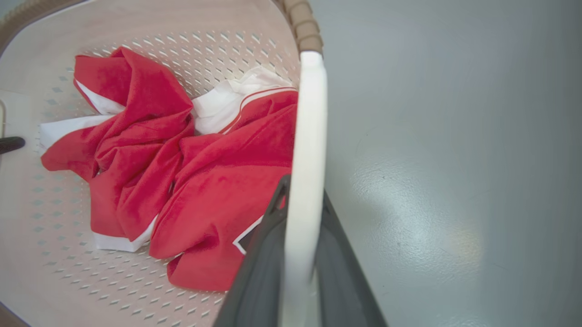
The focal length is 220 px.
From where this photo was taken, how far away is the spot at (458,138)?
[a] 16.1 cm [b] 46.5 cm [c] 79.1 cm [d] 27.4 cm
[d] 27.4 cm
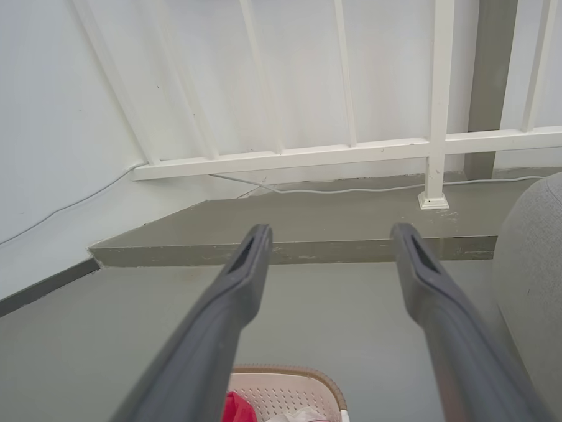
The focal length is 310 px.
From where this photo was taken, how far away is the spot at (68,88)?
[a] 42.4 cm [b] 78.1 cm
[b] 78.1 cm
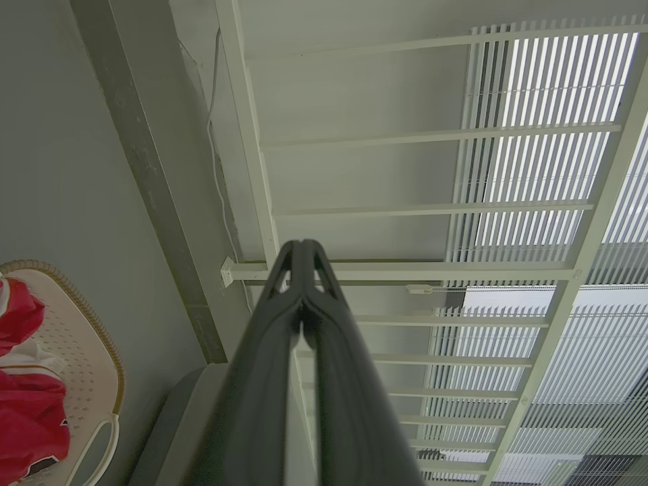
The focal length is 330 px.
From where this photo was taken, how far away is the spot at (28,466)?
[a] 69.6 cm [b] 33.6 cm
[b] 33.6 cm
